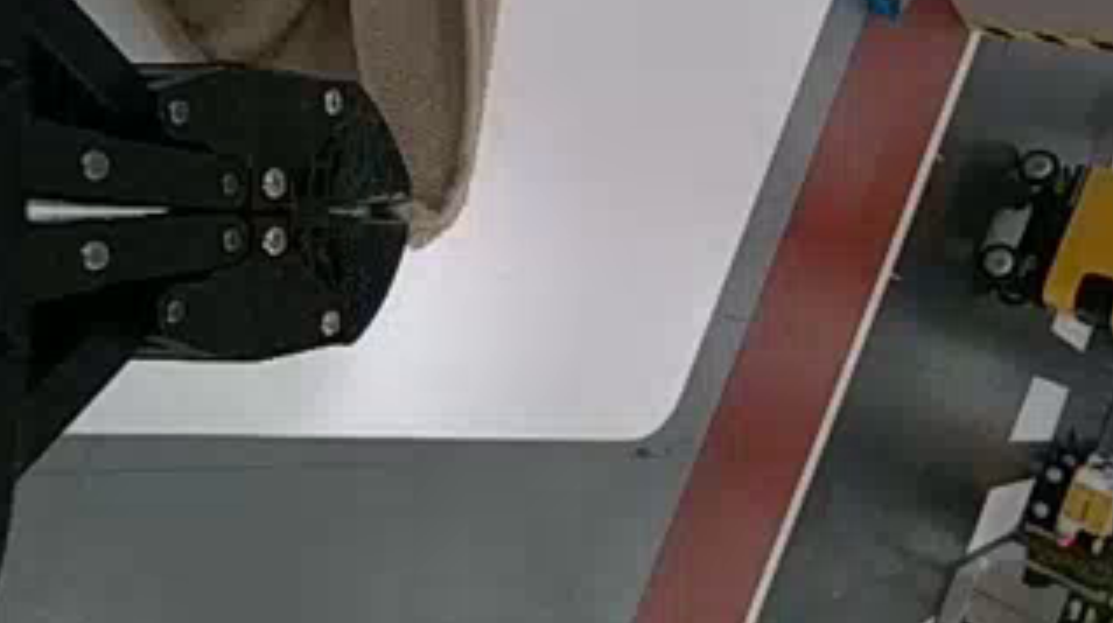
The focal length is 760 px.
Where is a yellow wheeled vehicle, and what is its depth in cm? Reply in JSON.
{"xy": [1076, 243], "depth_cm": 365.3}
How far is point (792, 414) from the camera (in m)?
2.739
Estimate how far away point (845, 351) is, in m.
2.933
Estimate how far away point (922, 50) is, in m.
2.703
